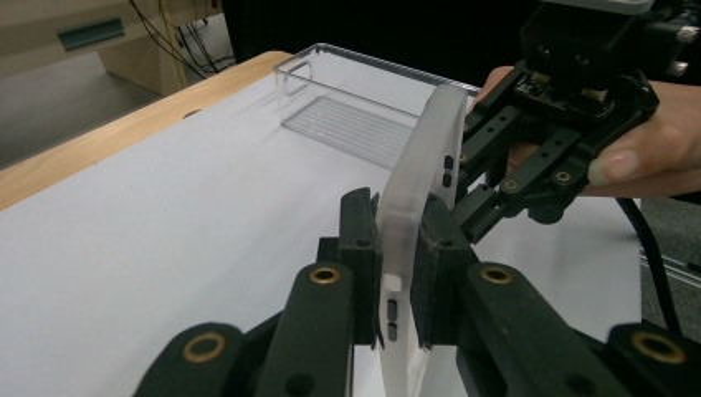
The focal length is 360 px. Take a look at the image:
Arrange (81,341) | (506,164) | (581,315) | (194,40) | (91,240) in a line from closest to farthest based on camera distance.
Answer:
(506,164) → (81,341) → (581,315) → (91,240) → (194,40)

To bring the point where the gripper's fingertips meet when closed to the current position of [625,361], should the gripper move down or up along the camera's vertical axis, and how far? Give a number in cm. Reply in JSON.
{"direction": "down", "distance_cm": 1.7}

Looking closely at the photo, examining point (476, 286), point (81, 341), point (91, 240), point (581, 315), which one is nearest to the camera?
point (476, 286)

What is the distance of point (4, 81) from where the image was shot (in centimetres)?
169.2

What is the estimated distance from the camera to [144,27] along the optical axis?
1375 millimetres

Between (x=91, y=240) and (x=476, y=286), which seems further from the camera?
(x=91, y=240)

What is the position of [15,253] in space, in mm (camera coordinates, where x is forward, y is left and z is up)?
(286, 269, -44)

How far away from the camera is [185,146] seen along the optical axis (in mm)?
403

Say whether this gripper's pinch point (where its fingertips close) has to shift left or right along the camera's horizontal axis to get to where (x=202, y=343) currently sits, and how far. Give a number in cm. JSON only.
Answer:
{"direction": "left", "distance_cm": 3.3}

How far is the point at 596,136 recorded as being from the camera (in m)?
0.162

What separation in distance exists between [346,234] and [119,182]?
353 millimetres

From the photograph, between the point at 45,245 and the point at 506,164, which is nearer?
the point at 506,164

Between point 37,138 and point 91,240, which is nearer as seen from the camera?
point 91,240

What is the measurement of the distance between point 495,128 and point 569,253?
199 millimetres

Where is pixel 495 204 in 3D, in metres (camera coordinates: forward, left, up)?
(0.166, -0.067, -0.003)

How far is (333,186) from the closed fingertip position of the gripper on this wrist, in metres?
0.257

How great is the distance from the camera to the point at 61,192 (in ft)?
1.110

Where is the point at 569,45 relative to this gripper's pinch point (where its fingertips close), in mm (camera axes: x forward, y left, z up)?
(44, -87, 75)

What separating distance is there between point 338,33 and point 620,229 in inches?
43.86

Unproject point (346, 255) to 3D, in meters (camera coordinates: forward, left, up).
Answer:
(0.079, 0.001, -0.012)

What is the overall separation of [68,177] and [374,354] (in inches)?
13.42

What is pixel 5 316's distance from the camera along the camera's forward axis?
0.816 feet

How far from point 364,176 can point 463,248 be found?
31.0cm

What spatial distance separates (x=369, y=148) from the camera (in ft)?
1.372

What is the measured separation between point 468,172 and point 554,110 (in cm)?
5.2

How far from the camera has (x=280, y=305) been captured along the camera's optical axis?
26.8 cm

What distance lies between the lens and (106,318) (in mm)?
251
